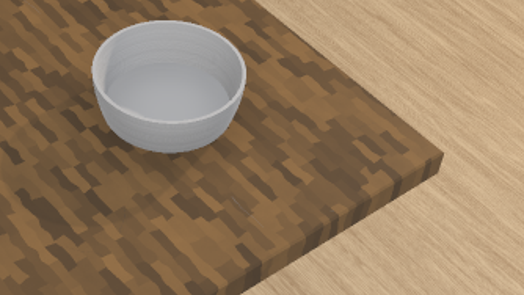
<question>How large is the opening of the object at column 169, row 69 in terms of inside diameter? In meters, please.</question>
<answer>0.13 metres</answer>
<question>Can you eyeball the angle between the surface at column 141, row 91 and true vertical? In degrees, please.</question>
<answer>90°</answer>
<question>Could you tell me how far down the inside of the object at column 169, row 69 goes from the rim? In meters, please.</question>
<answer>0.04 metres</answer>
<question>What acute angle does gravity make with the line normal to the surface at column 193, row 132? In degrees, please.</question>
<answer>81°</answer>
